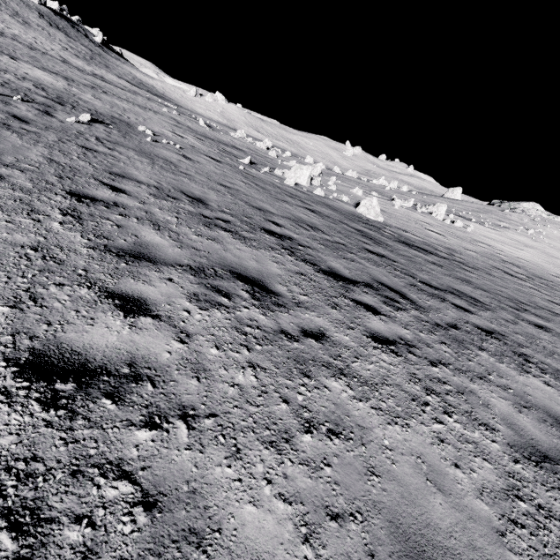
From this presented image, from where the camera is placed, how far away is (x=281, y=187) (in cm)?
1538

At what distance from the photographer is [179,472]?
1889 millimetres

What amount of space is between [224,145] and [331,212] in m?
14.3

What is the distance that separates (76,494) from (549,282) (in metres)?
25.5

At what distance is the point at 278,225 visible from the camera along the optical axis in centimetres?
835

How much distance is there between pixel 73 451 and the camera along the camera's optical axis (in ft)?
5.82

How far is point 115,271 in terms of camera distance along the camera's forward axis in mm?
3553

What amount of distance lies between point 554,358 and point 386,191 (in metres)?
32.8

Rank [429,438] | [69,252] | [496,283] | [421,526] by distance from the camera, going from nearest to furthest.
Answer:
[421,526] → [429,438] → [69,252] → [496,283]

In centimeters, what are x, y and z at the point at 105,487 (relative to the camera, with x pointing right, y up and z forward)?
(-104, -124, 168)

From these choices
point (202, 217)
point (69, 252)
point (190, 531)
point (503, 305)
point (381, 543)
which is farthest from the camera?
point (503, 305)

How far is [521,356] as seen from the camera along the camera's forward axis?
624cm

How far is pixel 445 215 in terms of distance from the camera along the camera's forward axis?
103ft

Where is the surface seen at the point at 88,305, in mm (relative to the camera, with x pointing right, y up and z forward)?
(-1961, -260, 2887)

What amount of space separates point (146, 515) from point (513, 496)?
10.9ft

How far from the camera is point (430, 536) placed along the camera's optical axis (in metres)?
2.13

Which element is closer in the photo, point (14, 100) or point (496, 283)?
point (14, 100)

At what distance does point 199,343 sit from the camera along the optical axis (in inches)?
118

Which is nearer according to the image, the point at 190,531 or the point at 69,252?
the point at 190,531

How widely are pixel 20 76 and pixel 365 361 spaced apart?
883 inches

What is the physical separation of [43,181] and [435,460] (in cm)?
719

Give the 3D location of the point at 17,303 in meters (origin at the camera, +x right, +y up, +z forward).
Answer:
(-2.42, -0.22, 2.59)
